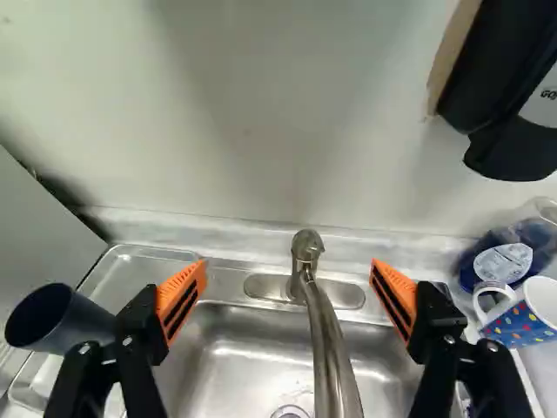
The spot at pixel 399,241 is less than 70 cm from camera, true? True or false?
True

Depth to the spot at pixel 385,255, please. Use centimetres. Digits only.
45.3

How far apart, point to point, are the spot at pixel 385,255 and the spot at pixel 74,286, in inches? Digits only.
26.2

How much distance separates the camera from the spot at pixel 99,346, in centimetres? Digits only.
10.6

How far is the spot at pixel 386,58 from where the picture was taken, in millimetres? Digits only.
226

